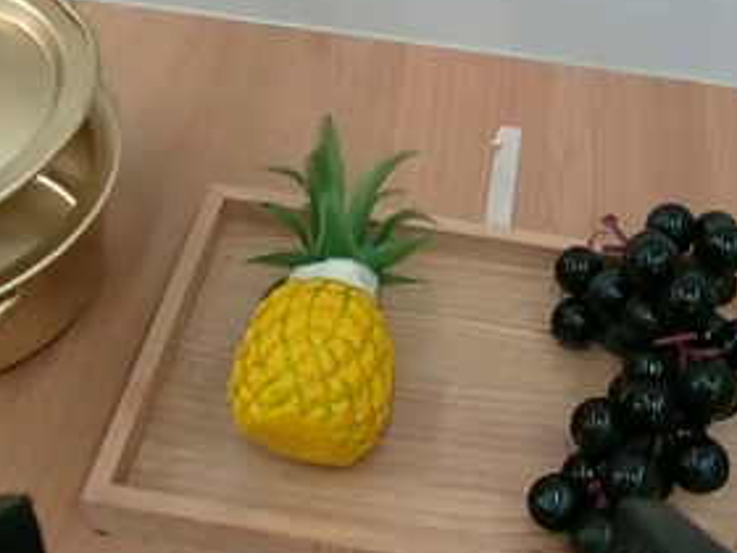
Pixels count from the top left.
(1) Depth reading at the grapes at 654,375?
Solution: Around 14.5 in
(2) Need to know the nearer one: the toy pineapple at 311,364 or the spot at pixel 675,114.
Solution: The toy pineapple at 311,364
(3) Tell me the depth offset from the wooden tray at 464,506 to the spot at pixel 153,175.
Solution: Around 4.8 in
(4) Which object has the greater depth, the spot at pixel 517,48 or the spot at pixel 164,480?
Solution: The spot at pixel 517,48
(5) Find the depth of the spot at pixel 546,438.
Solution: Around 15.7 in
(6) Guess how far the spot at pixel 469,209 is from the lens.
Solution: Around 19.2 in
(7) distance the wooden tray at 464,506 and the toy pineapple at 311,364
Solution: Around 3.3 in
